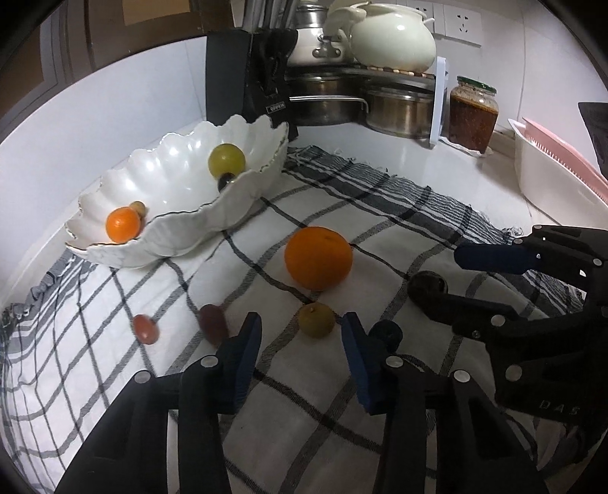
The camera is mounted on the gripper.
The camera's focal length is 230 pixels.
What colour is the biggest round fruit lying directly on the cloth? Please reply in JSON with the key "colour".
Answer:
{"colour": "orange"}
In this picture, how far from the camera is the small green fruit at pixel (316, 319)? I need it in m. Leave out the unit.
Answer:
0.131
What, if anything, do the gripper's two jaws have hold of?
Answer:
Nothing, the jaws are open
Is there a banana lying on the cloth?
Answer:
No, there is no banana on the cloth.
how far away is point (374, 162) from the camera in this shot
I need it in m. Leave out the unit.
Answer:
0.290
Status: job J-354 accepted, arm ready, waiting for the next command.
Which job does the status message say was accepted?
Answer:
Job J-354
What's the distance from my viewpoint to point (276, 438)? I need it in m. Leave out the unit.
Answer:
0.099
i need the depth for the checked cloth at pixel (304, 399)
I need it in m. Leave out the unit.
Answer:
0.114
